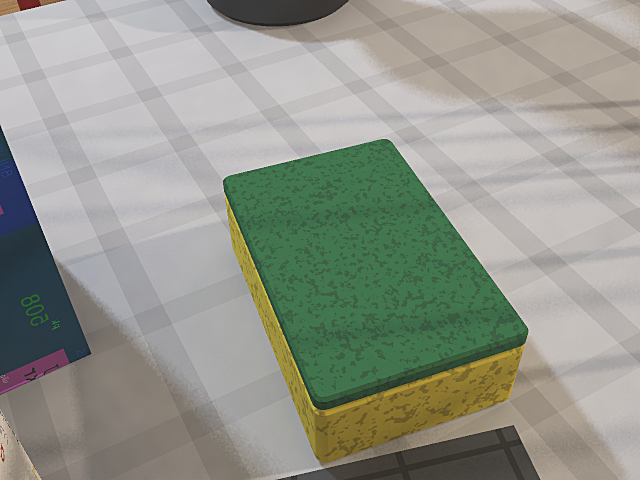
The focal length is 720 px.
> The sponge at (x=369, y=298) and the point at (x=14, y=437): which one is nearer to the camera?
The point at (x=14, y=437).
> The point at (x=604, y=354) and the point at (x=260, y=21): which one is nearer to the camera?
The point at (x=604, y=354).
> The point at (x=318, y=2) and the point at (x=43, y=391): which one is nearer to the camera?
The point at (x=43, y=391).
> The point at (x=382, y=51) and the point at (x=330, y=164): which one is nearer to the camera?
The point at (x=330, y=164).
